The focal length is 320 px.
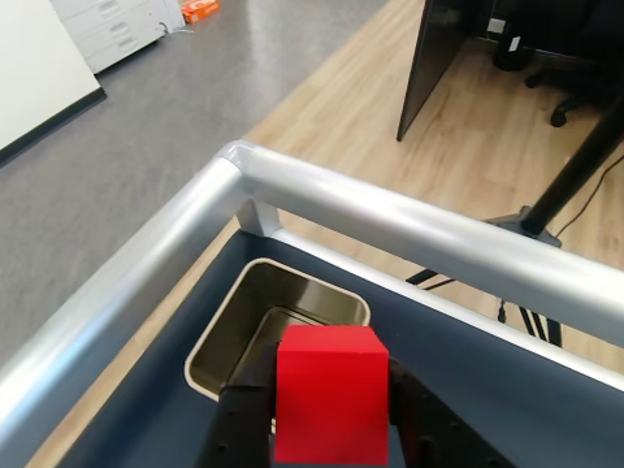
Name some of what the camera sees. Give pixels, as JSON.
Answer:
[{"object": "open container", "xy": [232, 329]}, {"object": "aluminium rail", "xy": [453, 238]}, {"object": "red cube", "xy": [332, 395]}]

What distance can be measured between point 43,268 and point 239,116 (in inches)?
35.90

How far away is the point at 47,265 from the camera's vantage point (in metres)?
1.047

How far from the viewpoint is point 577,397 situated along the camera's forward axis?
22.3cm

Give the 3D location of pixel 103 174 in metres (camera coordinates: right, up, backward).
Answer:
(-0.801, 0.225, -1.232)

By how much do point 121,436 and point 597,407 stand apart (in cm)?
33.1

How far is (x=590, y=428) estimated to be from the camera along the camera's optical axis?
0.703 ft

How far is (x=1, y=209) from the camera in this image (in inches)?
45.67

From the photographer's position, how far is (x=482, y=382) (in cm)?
22.6

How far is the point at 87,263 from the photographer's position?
3.434 ft

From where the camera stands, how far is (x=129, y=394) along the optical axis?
226 mm

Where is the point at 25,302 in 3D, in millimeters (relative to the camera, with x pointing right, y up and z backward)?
(-888, -213, -987)

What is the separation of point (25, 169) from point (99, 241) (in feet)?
1.684

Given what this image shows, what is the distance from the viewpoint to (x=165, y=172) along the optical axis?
123.8 cm
